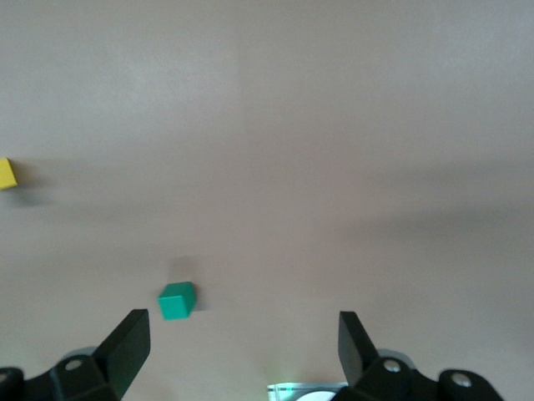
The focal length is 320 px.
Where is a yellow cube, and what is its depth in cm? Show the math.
Pixel: (7, 174)
Edges: (9, 159), (9, 188)
Size in pixels = 188 − 159 = 29 px
Physical size ≈ 5.2 cm
Depth = focal length × physical size / size in pixels = 320 × 5.2 / 29 = 57.4 cm
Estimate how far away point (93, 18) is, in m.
0.50
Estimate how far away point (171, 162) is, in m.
0.56
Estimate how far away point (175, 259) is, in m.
0.61
